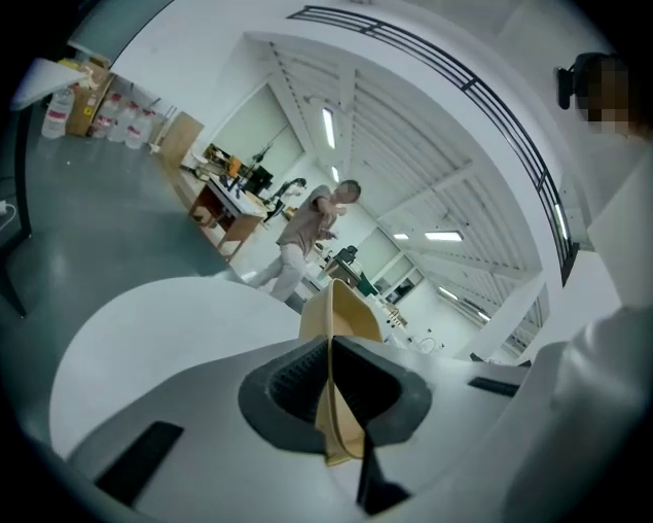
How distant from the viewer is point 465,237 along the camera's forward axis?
239.5cm

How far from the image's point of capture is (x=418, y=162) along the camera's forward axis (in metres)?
2.006

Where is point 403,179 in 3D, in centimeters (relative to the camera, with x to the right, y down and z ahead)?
(159.3, -169.1, 279.3)

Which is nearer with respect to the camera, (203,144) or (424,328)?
(203,144)

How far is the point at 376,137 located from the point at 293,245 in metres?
2.571

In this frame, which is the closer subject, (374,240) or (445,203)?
(445,203)

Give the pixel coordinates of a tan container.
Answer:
[345,313]

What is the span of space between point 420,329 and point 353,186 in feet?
20.879

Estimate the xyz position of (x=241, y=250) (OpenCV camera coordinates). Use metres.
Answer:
(-1.213, -0.151, 2.049)

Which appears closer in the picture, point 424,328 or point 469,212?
point 469,212

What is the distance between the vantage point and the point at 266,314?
0.309 meters

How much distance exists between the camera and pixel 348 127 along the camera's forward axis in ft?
8.119

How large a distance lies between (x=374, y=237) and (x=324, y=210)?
4686 mm

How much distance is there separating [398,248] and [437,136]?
4.444 metres

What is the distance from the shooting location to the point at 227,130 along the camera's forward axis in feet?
7.936

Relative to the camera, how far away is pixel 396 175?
2.878 metres

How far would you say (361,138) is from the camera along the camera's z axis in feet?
8.703

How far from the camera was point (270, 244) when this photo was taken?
3070mm
